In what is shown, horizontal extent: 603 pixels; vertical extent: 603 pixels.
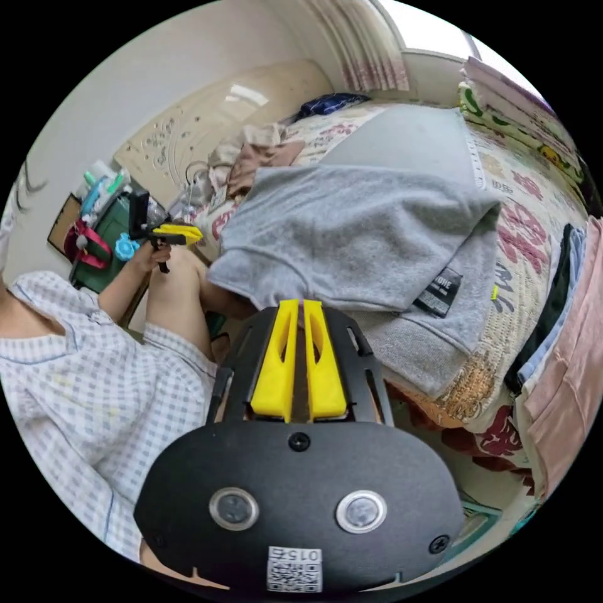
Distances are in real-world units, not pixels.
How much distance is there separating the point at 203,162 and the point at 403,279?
5.744ft

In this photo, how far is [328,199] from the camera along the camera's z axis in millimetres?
406

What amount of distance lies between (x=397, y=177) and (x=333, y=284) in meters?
0.354

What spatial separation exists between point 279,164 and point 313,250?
0.660m

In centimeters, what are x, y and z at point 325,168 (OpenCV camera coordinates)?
(8.2, -41.9, 44.7)

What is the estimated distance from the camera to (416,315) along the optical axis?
0.837 feet

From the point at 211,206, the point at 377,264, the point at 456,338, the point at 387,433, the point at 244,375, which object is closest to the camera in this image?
the point at 387,433

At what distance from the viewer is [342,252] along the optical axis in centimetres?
33.5

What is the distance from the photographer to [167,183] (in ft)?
3.281

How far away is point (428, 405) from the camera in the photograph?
27.2cm

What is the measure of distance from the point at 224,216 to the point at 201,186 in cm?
44.8

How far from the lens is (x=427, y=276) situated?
25.3 centimetres

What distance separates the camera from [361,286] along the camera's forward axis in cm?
29.0

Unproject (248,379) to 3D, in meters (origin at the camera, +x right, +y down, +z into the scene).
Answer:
(-0.021, 0.031, 0.068)

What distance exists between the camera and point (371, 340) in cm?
26.8

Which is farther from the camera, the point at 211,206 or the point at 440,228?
the point at 211,206

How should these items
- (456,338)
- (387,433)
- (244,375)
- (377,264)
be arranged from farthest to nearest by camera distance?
(377,264) → (456,338) → (244,375) → (387,433)

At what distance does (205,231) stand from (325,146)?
774 millimetres

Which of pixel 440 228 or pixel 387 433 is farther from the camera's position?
pixel 440 228

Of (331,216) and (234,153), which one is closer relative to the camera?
(331,216)

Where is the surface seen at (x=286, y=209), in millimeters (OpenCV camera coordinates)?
(-34, -267, 454)

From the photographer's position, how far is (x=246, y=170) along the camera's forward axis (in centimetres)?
80.9

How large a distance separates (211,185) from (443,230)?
116.7 centimetres
